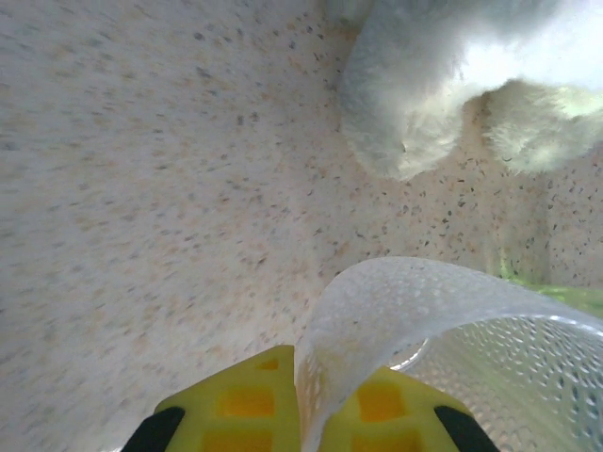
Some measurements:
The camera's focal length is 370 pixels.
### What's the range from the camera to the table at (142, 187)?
The camera is 15.9 centimeters from the table at (142, 187).

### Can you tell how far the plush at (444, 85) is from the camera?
The depth is 11.8 centimeters.

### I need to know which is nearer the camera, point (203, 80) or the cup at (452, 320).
The cup at (452, 320) is the nearer one.

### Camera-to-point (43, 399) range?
Depth: 15.7 centimeters.

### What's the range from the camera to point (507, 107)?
About 16.5 centimeters from the camera.

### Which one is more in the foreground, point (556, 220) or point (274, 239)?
That would be point (274, 239).

